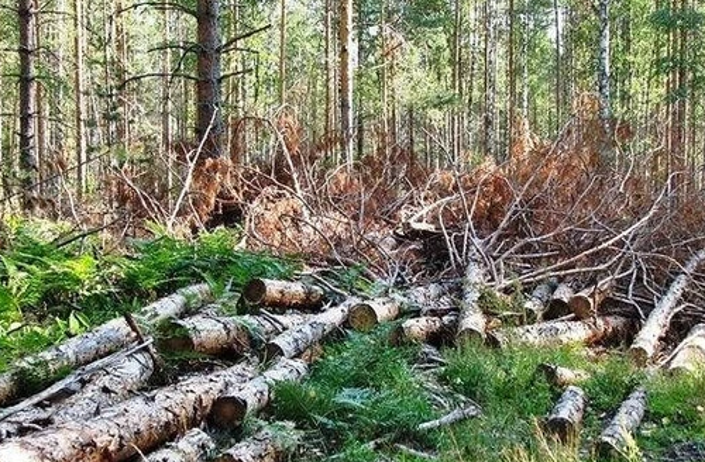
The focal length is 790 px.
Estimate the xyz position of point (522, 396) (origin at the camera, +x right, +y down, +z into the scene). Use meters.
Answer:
(1.17, 1.14, 5.45)

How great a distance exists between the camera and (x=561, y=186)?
10.5 meters

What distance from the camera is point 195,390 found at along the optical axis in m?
4.62

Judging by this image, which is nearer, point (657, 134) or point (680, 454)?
point (680, 454)

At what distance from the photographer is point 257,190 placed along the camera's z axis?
10632 millimetres

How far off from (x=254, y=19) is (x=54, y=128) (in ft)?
28.7

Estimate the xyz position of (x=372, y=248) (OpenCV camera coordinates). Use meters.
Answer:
(0.23, 0.20, 8.88)

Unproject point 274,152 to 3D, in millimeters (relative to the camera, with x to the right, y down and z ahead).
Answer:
(-1108, -1107, 11208)

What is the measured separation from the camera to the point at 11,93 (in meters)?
27.7

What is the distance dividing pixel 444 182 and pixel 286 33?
2292cm

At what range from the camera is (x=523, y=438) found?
4667 millimetres

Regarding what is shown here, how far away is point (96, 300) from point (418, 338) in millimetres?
2685

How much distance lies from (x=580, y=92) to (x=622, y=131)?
1.58 m

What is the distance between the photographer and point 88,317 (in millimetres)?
5794

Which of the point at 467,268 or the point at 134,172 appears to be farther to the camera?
the point at 134,172

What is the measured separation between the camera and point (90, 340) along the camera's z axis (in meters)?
5.08

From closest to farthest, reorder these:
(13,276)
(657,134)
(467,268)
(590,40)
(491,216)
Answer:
(13,276) < (467,268) < (491,216) < (657,134) < (590,40)

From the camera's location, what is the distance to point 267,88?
38.2 m

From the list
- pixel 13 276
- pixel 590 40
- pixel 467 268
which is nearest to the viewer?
pixel 13 276

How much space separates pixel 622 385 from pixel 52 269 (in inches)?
172

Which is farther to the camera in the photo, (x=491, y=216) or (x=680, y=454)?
(x=491, y=216)

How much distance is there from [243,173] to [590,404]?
21.6 ft

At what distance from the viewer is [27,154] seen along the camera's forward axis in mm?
12007
